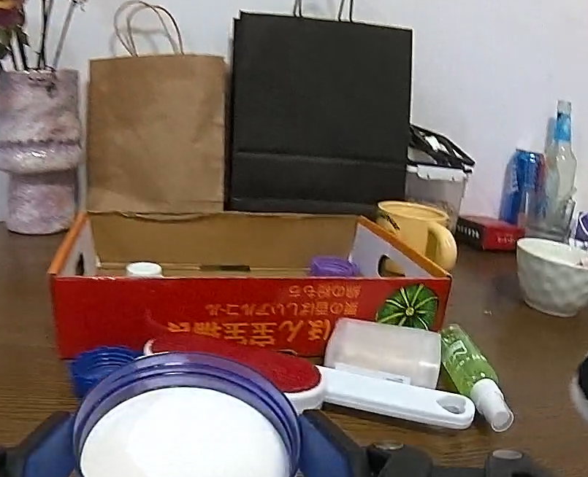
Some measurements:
Q1. quick check: the blue lid at (185, 459) or the point at (277, 379) closer to cam?
A1. blue lid at (185, 459)

Q2. What is the distance between the open red box at (250, 305) and the black paper bag at (320, 116), measured point to point (cm)?
A2. 41.0

Q3. depth from camera for the brown paper bag at (155, 130)
(in cm)
A3. 76.2

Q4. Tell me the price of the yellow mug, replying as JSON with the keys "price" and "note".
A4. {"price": null, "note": "The photo can't show what the mug cost."}

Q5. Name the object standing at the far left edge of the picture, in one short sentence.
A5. It is a mottled pinkish-grey vase with flowers in it.

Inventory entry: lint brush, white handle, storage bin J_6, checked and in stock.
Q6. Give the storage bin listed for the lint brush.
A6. J_6

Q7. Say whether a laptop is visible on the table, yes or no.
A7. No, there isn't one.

